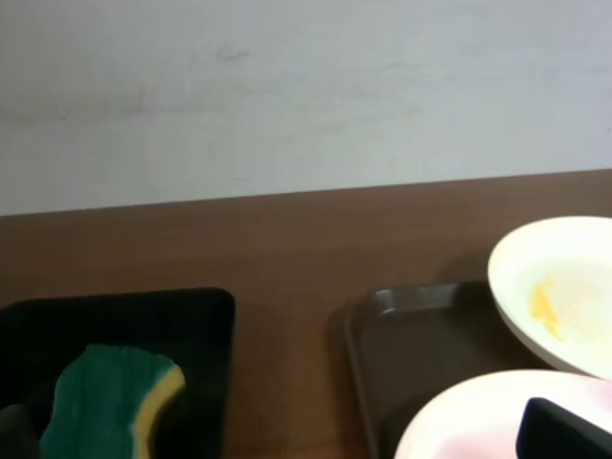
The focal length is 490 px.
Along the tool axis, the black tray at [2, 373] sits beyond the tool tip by 8 inches.
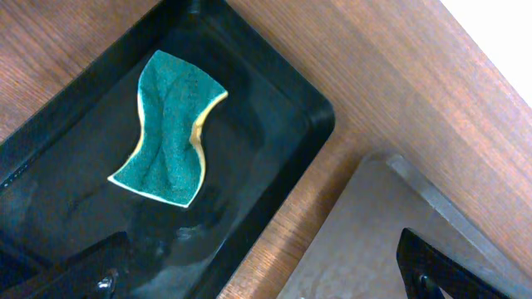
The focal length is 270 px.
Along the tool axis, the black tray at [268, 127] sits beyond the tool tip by 8 inches.
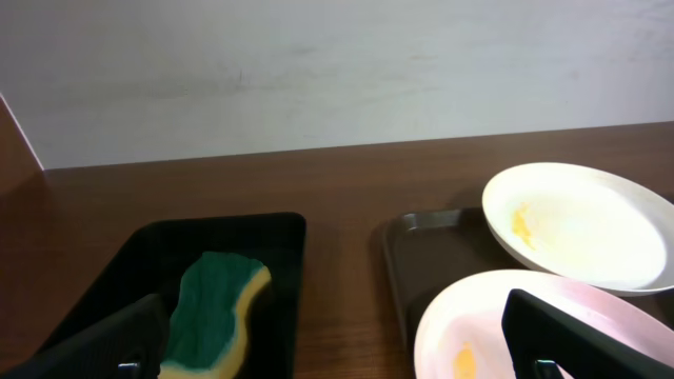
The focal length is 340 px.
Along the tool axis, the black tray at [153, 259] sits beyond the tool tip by 9 inches.
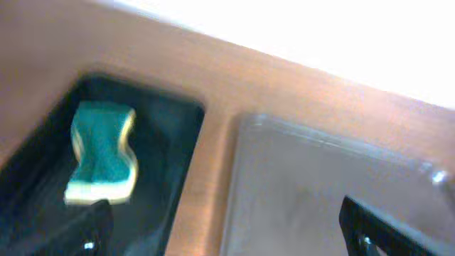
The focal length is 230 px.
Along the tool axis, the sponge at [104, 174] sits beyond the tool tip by 6 inches.
